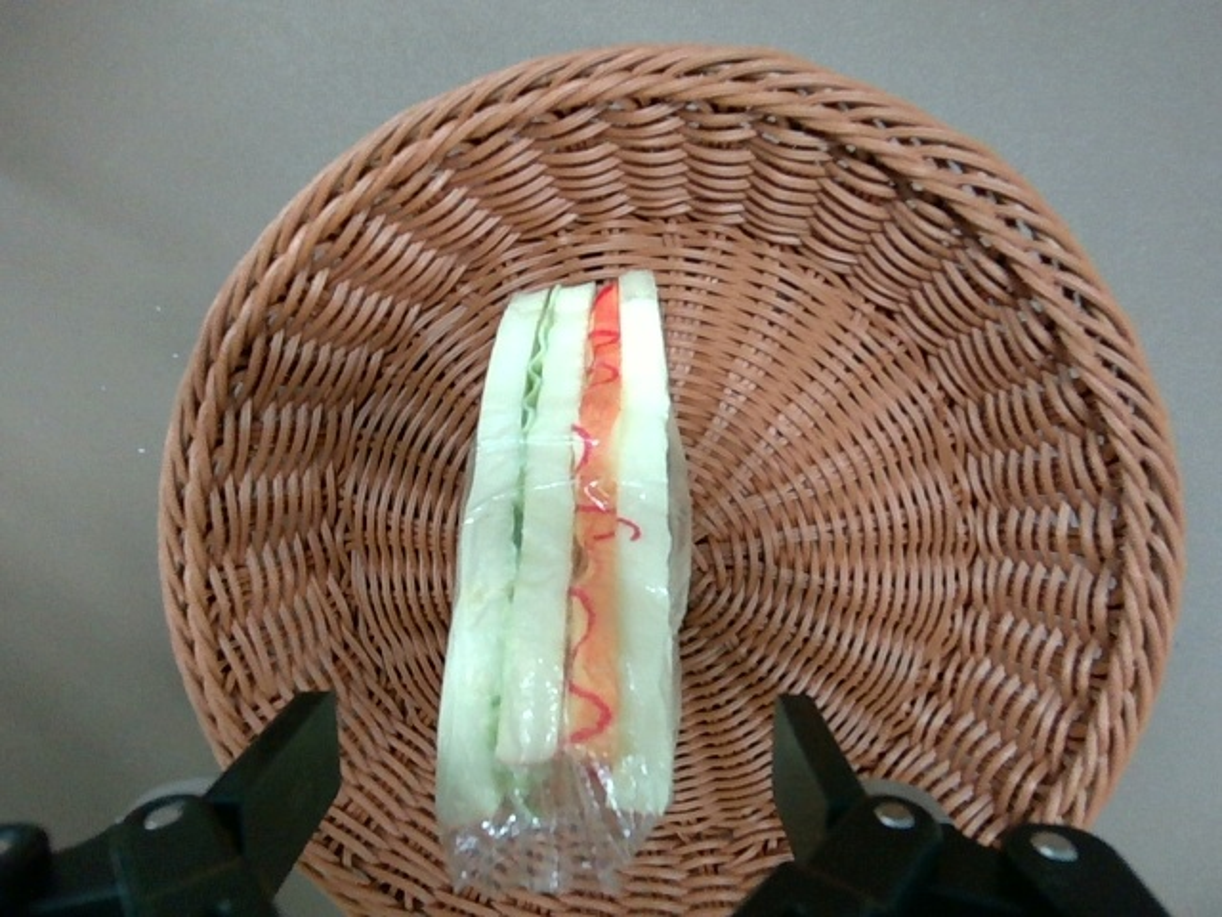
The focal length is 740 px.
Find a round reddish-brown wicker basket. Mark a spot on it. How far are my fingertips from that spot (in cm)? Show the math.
Where the fingertips would meet: pixel (561, 705), depth ≈ 16.3 cm
Round reddish-brown wicker basket: pixel (936, 486), depth ≈ 24.4 cm
Ahead = object depth - fingertip depth = 24.4 - 16.3 = 8.1 cm
Right of the fingertips ≈ 11.8 cm
Down from the fingertips ≈ -4.7 cm
Straight-line distance = √(ahead² + right² + down²) = √(8.1² + 11.8² + (-4.7)²) = 15.1 cm
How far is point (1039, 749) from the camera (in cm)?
22.1
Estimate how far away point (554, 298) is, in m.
0.219
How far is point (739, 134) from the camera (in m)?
0.199
